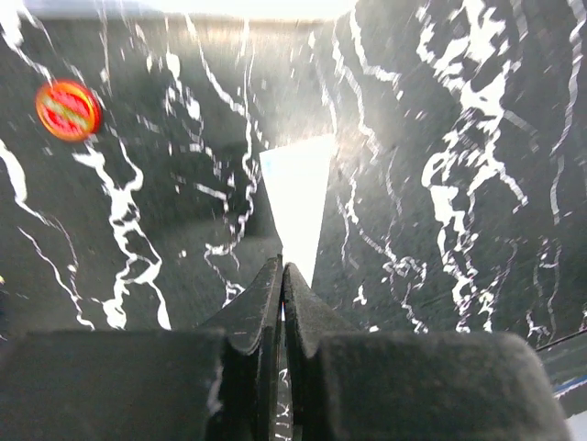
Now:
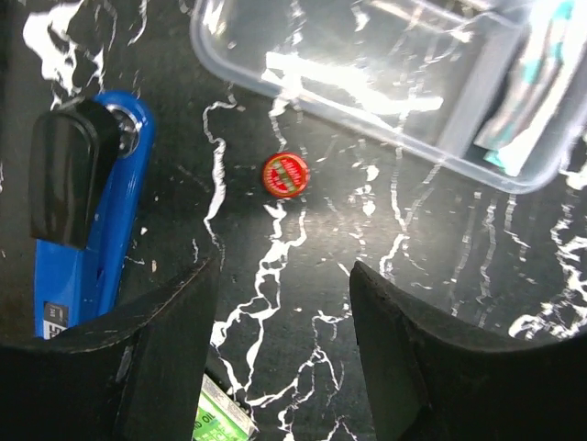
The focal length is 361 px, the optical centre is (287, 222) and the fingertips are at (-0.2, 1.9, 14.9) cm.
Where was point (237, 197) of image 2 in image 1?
[35, 160]
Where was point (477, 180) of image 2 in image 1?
[303, 21]
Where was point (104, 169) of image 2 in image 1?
out of view
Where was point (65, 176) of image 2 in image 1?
out of view
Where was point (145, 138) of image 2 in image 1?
out of view
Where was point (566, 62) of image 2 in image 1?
out of view
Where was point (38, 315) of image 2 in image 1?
out of view
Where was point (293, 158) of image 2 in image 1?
[64, 85]
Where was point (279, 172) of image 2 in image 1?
[58, 110]
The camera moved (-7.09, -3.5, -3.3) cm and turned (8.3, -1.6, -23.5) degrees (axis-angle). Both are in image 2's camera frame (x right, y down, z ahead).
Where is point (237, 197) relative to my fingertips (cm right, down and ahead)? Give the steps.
In image 1: (35, 160)
Lens distortion: small
Corrected for the turn = (35, 160) rotated by (-8.3, 1.6, 23.5) degrees = (90, 124)
Shift in x = 90 - 237 = -147 px
Pixels from centre = 90 - 287 = -197 px
Depth = (focal length * move right - pixels from centre * move ahead) / shift = (361 * (-7.09) - (-197) * (-3.3)) / (-147) = (-2559.49 - 650.1) / (-147) = -3209.59 / (-147) = 21.8 cm
Right of the camera = (x - centre x) * depth / focal length = (237 - 287) * 21.8 / 361 = -3.0 cm
Down from the camera = (y - centre y) * depth / focal length = (197 - 222) * 21.8 / 361 = -1.5 cm
Offset = (right, down, depth) - fingertips = (-3.0, -1.5, 21.8) - (-0.2, 1.9, 14.9) = (-2.8, -3.4, 6.9) cm
Between the fingers? no
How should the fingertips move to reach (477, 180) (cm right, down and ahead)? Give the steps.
In image 1: (303, 21)
Lens distortion: small
Corrected for the turn = (303, 21) rotated by (-8.3, 1.6, 23.5) degrees = (376, 106)
Shift in x = 376 - 477 = -101 px
Pixels from centre = 376 - 287 = 89 px
Depth = (focal length * move right - pixels from centre * move ahead) / shift = (361 * (-7.09) - 89 * (-3.3)) / (-101) = (-2559.49 - (-293.7)) / (-101) = -2265.79 / (-101) = 22.4 cm
Right of the camera: about 11.9 cm
Down from the camera: about -2.7 cm
Offset = (right, down, depth) - fingertips = (11.9, -2.7, 22.4) - (-0.2, 1.9, 14.9) = (12.1, -4.6, 7.5) cm
Between the fingers? no
